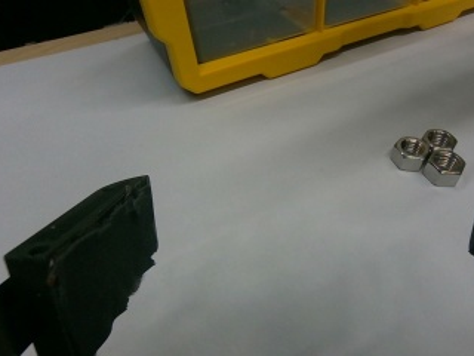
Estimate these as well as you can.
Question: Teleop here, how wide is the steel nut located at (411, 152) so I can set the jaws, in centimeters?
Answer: 2.0

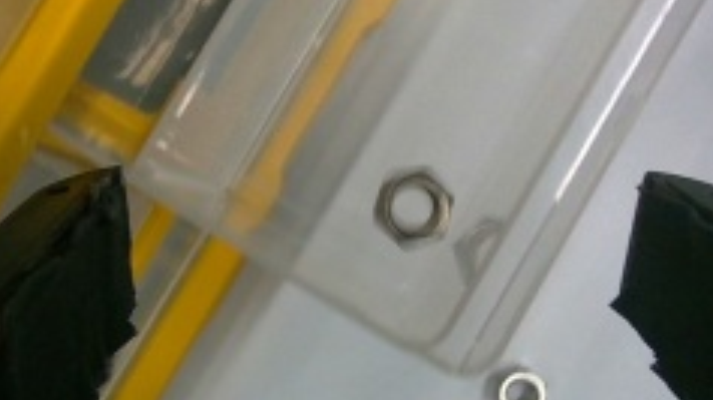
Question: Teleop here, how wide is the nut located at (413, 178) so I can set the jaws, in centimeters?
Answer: 3.8

